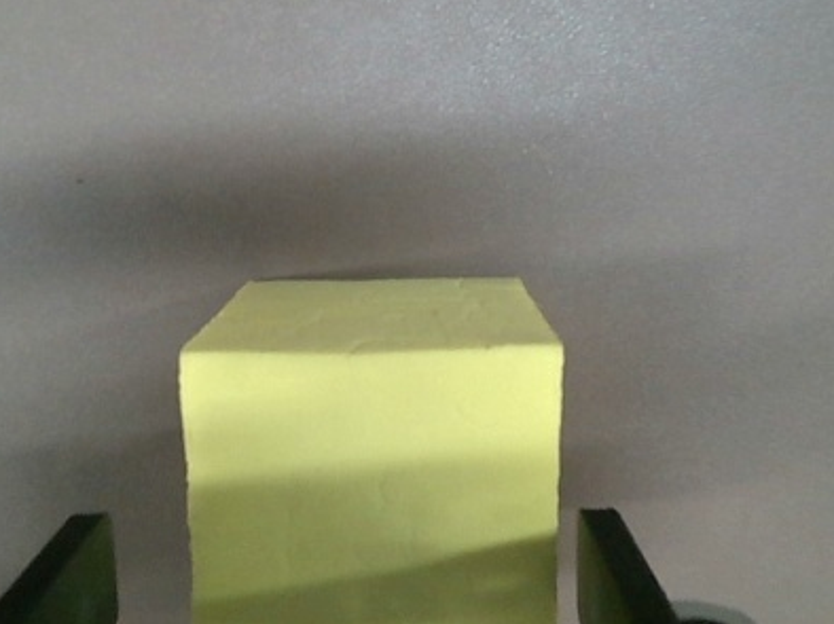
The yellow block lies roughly 0.041 m from the fingertips.
